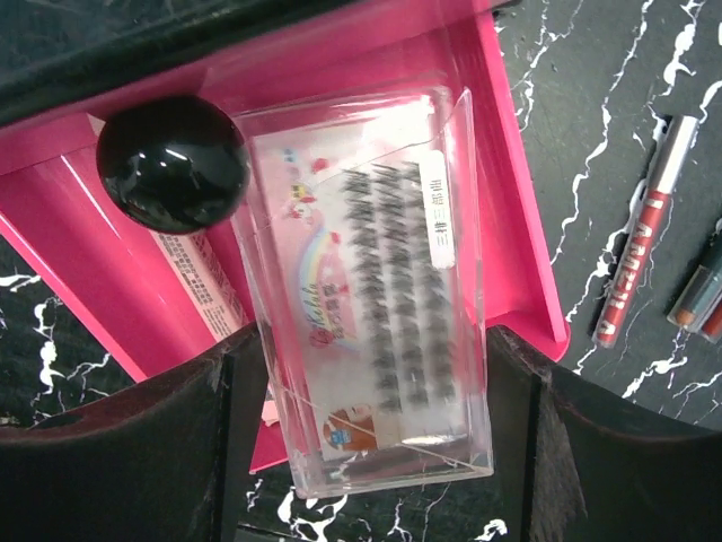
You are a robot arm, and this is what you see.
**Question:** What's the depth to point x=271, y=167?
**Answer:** 12.6 cm

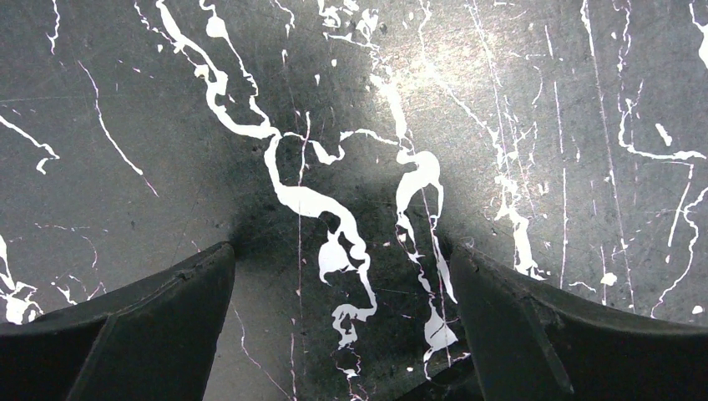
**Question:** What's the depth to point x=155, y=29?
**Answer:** 12.6 cm

